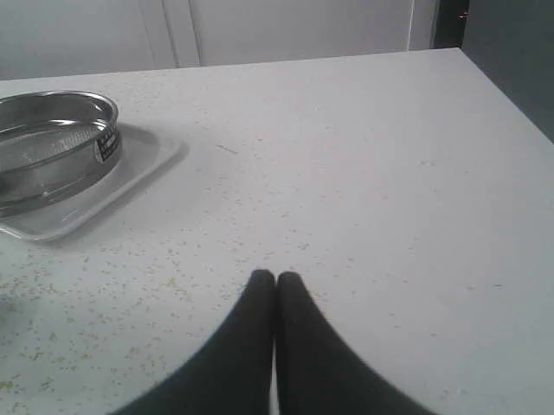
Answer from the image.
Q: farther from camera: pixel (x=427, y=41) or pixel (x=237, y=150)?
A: pixel (x=427, y=41)
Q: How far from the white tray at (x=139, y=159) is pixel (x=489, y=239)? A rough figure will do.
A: 365 millimeters
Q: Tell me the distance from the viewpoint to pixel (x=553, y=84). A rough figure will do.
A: 474 millimeters
